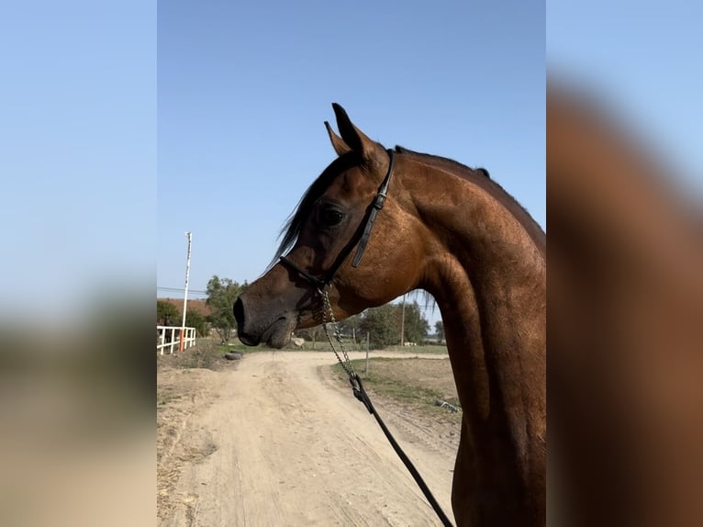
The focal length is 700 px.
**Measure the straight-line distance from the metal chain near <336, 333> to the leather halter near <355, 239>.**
34.6 centimeters

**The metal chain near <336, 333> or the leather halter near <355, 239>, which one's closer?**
the leather halter

